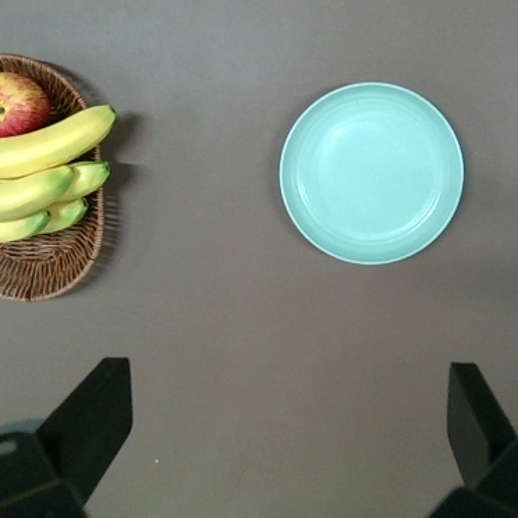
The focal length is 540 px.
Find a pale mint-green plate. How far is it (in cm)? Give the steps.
Location: (371, 162)
Edge pixels: (280, 173), (462, 173)
Apparent size = 462 - 280 = 182 px
Physical size ~ 19.9 cm
Distance from the camera = focal length * physical size / apparent size = 540 * 19.9 / 182 = 59.0 cm
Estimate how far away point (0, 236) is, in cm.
55.9
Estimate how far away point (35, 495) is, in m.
0.084
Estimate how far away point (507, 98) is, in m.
0.592
